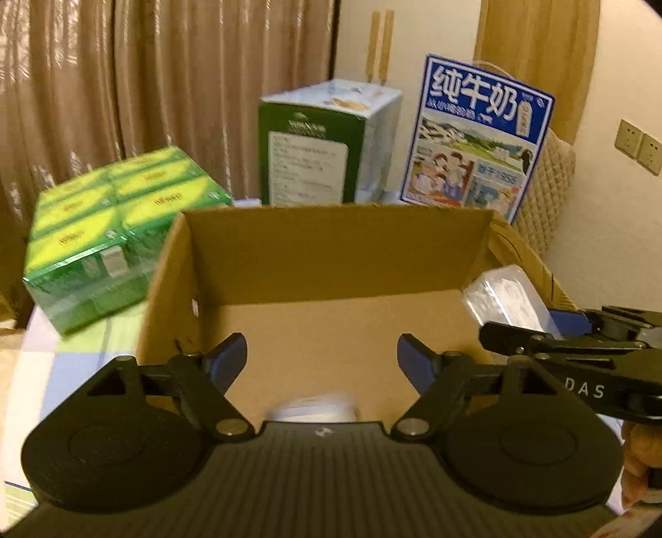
Q: Give the depth of the spot at pixel [468, 112] relative to the camera.
A: Approximately 0.419 meters.
Q: Give the depth of the spot at pixel [202, 255] relative to the camera.
A: Approximately 0.284 meters.
Q: Checking: how far is the spot at pixel [169, 217] from my camera right now?
A: Approximately 0.302 meters.
Q: Which is closer to where the photo was taken from, the spot at pixel [512, 321] or the spot at pixel [127, 205]?
A: The spot at pixel [512, 321].
Q: How far is the spot at pixel [114, 304] from where the picture was taken?
A: Approximately 0.297 meters.
Q: Estimate the camera's range to the spot at pixel [528, 399].
A: Approximately 0.061 meters.
